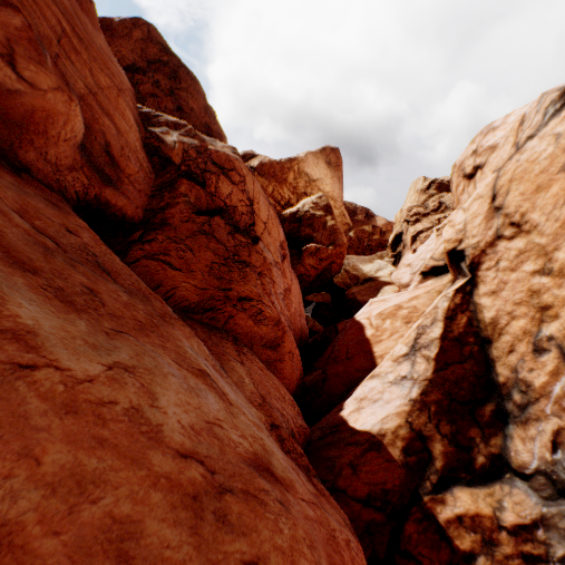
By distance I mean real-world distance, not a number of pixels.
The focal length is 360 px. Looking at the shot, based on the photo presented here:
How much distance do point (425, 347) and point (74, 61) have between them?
704 inches

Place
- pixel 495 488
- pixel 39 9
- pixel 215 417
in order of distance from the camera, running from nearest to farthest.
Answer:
pixel 215 417
pixel 495 488
pixel 39 9

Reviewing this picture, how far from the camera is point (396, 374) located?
530 inches

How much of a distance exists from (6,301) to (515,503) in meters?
13.7

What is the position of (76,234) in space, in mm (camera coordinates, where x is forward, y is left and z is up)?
(9178, 5160, 1171)

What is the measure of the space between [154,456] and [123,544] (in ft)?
3.53

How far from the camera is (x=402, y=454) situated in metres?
11.2

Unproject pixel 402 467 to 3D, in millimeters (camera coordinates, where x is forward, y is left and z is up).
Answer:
(10929, -3864, -5933)

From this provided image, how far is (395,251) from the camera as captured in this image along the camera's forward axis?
47.4 m

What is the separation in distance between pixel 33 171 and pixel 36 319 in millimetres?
8140

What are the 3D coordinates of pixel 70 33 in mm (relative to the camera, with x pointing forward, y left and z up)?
(15346, 8512, 9956)

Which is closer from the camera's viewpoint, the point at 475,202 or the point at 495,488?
the point at 495,488

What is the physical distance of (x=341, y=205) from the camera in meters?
60.1

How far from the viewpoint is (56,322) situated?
549 cm

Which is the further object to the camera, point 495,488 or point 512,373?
point 512,373

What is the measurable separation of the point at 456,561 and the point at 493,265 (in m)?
9.70

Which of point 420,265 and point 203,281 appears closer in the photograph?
point 203,281

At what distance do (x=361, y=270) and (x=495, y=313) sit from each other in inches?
1346

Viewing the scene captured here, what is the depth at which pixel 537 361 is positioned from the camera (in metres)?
11.0

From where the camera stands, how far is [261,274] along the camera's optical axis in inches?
737

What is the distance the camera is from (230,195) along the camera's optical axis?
2130 centimetres

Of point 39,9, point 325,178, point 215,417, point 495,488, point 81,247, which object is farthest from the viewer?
point 325,178

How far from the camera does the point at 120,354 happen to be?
19.2ft
